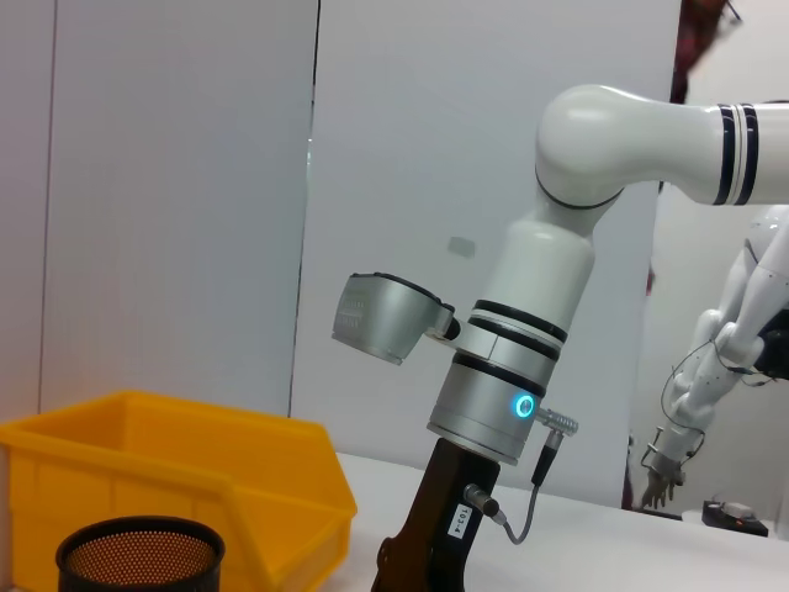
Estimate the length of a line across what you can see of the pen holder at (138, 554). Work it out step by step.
Actual size ≈ 8.1 cm
Edge pixels: (56, 553), (223, 553)
Apparent size = 223 - 56 = 167 px
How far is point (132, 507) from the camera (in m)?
0.485
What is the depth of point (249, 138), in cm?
78.4
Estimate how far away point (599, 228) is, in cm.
81.7
